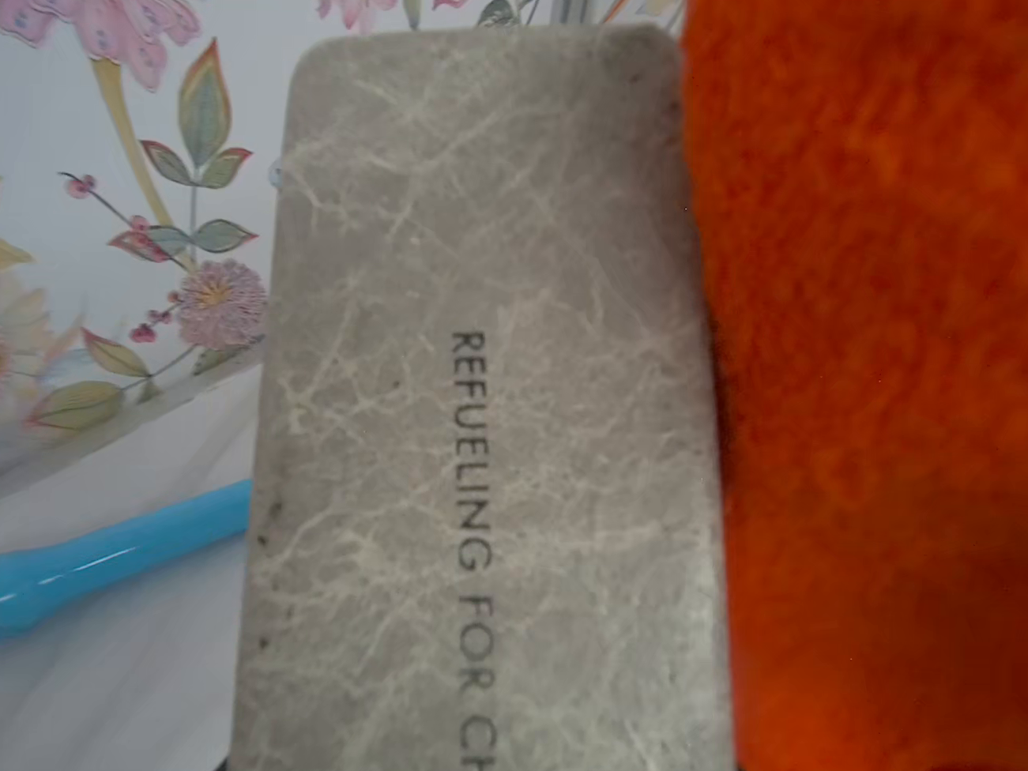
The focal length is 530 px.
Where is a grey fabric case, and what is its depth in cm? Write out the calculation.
Pixel: (481, 769)
Edges: (255, 480), (717, 480)
Apparent size = 717 − 255 = 462 px
Physical size ≈ 6.5 cm
Distance = focal length × physical size / apparent size = 530 × 6.5 / 462 = 7.5 cm
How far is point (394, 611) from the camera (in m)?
0.072
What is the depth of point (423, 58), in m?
0.088
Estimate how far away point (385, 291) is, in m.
0.081
